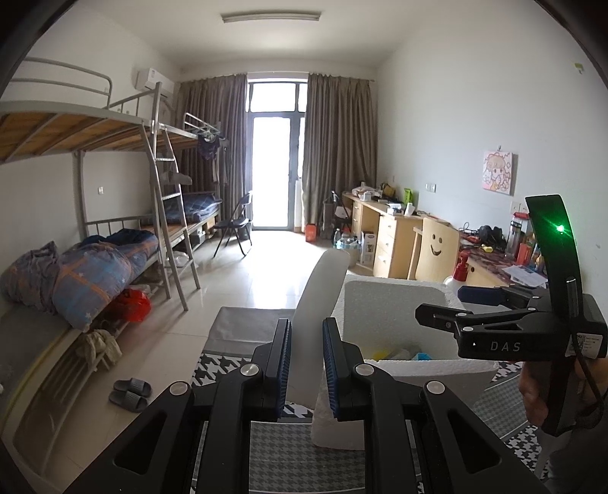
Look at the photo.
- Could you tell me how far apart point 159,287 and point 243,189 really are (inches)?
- ~86.4 in
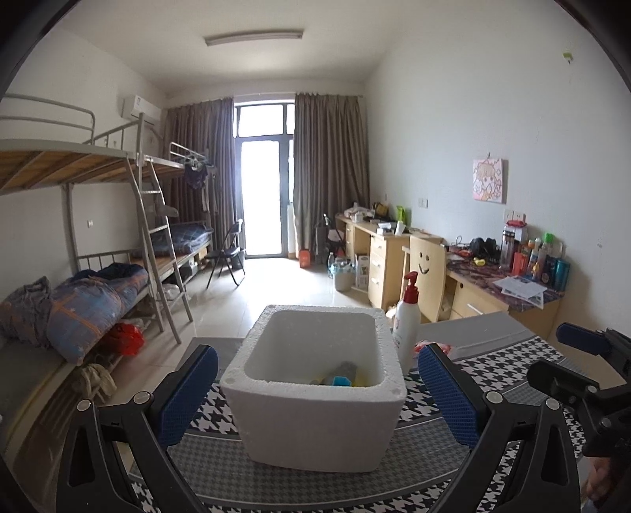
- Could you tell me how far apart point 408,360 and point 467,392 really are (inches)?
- ~14.8 in
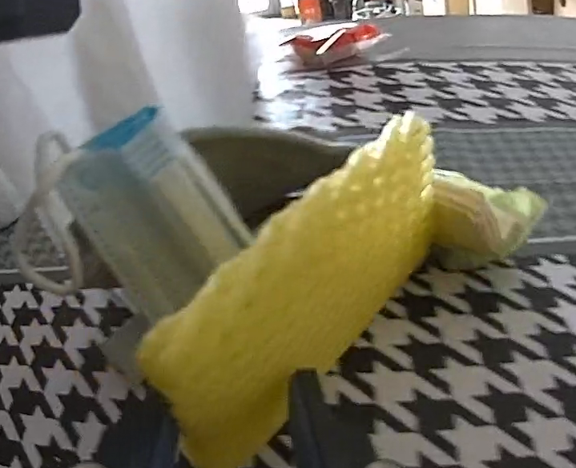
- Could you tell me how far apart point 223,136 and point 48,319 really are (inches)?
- ~4.5 in
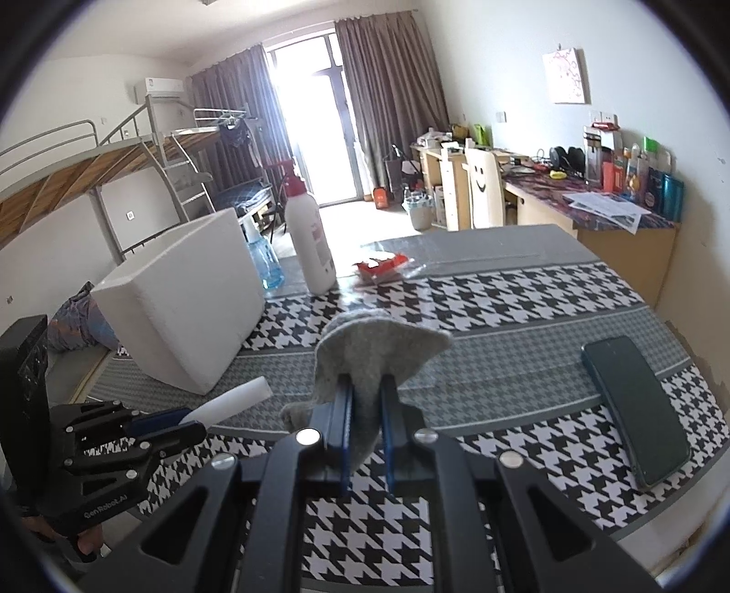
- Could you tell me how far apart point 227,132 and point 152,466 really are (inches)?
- ~123.9 in
